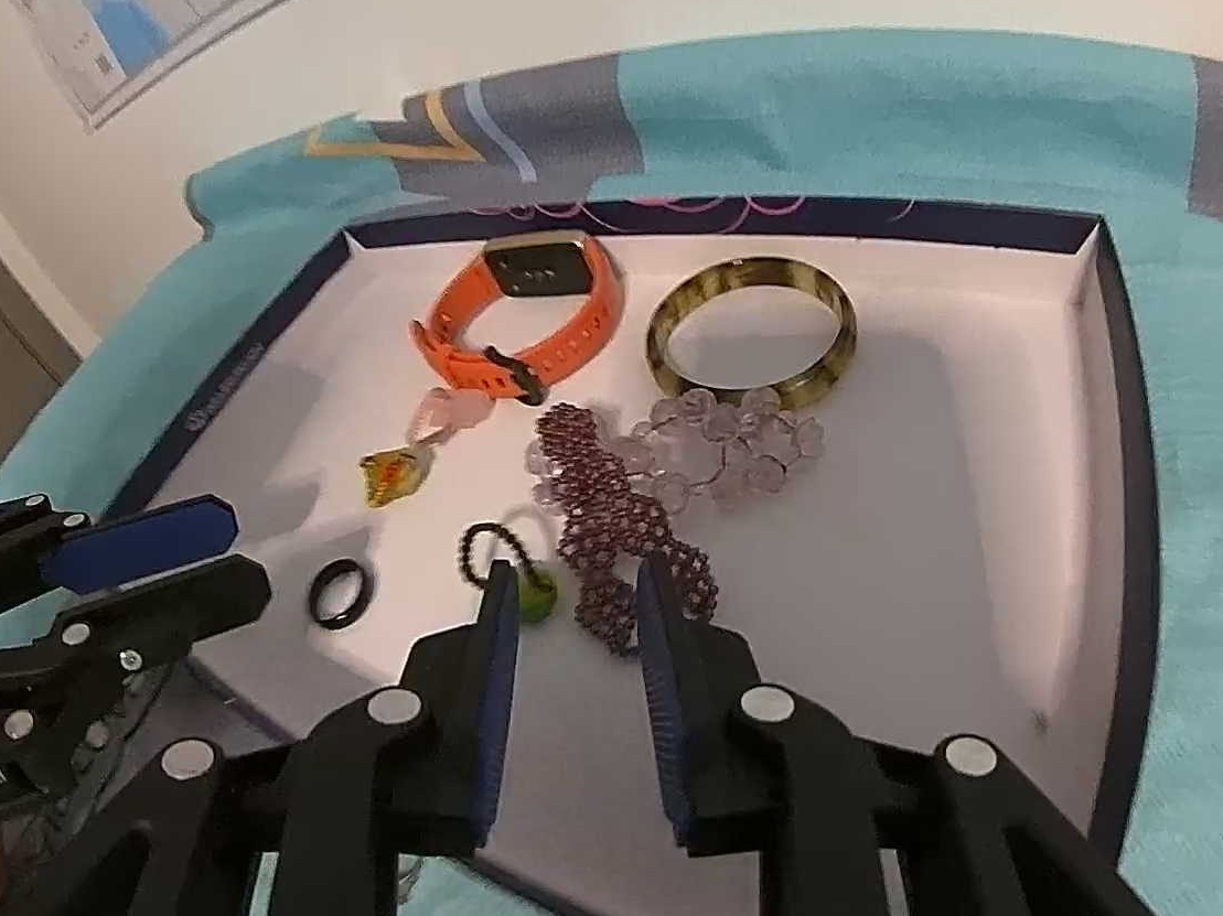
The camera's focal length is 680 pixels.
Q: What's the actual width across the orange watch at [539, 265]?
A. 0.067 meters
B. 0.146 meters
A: A
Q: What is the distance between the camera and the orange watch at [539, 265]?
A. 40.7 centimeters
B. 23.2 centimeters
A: B
